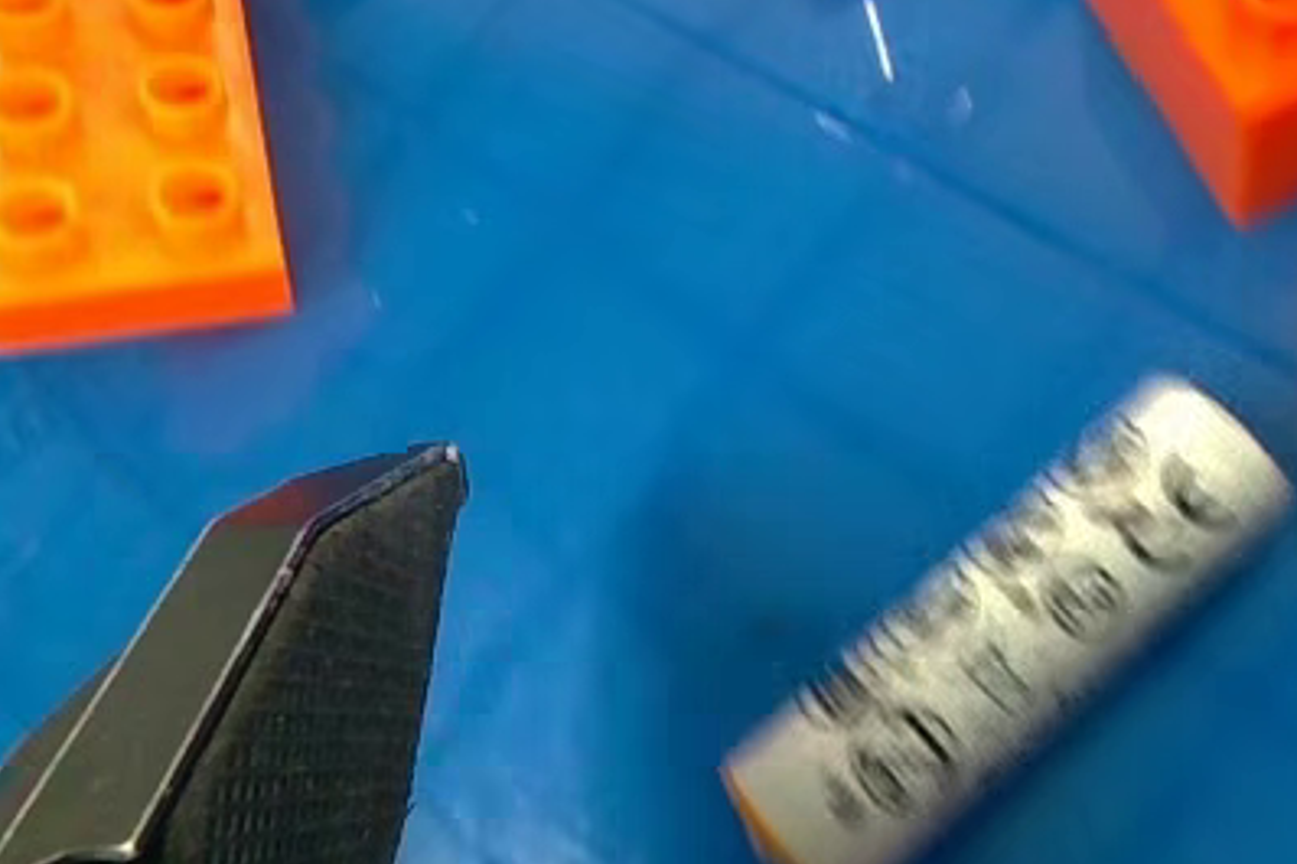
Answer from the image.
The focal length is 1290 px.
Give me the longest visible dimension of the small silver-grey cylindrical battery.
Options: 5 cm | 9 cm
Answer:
5 cm
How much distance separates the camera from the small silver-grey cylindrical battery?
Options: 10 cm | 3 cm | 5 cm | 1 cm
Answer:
10 cm
